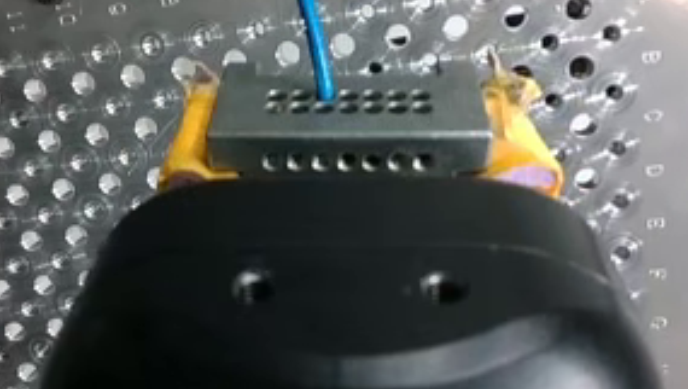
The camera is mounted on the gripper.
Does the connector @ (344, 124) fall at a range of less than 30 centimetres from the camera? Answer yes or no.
yes
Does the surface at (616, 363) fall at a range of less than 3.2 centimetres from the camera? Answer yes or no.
no
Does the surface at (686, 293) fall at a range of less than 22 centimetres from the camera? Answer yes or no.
no
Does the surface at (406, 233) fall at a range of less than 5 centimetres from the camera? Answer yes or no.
no
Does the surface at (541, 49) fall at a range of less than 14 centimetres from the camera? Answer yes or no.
no
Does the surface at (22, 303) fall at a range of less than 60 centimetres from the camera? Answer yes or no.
yes
